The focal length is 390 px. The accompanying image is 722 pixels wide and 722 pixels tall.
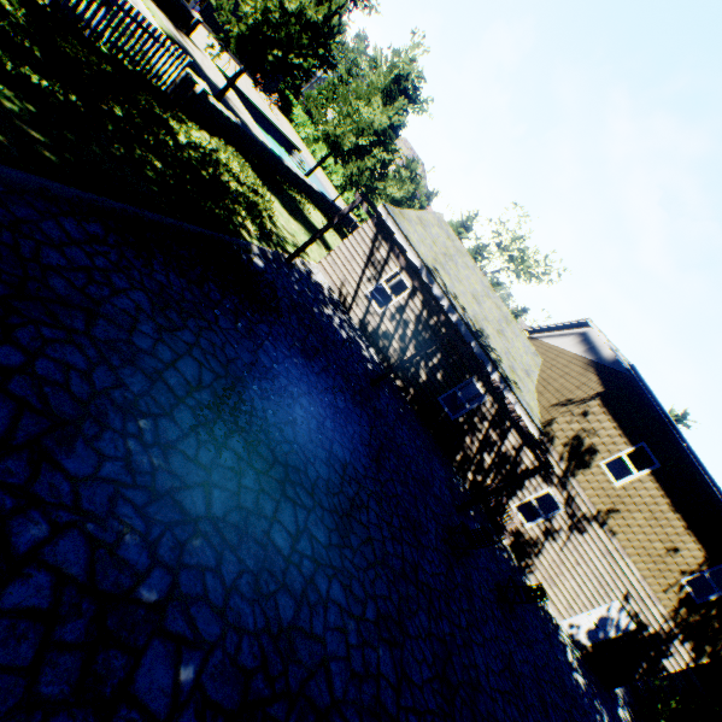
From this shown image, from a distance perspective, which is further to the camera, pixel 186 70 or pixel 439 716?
pixel 186 70

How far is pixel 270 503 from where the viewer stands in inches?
208

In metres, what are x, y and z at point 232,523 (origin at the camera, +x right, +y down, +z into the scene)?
(-1.53, 1.93, 4.52)

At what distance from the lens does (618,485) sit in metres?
13.9

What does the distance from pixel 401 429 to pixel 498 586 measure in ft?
17.0

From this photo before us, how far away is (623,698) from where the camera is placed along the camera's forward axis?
16.5 meters

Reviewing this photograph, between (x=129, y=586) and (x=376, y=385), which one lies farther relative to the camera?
(x=376, y=385)

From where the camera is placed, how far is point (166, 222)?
23.9 feet

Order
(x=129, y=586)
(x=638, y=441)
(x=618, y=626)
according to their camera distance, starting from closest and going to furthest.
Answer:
(x=129, y=586) → (x=638, y=441) → (x=618, y=626)

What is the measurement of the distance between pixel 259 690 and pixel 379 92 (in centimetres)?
2426

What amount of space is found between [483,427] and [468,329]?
3.81 m

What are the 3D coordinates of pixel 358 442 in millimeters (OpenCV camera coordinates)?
(-64, 1899, 8896)

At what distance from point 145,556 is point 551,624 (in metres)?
15.5

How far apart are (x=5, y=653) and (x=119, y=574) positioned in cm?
85

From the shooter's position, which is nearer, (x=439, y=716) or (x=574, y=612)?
(x=439, y=716)

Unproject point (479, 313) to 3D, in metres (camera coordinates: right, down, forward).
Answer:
(5.39, -2.15, 17.81)

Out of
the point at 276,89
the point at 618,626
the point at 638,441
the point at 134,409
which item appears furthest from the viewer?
the point at 276,89

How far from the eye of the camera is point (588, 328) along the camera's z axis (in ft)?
75.0

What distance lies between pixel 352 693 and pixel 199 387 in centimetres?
430

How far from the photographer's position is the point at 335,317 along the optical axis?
13400 millimetres

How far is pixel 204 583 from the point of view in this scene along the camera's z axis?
380 cm

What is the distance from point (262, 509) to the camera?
507 cm

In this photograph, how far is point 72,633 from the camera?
2741 mm
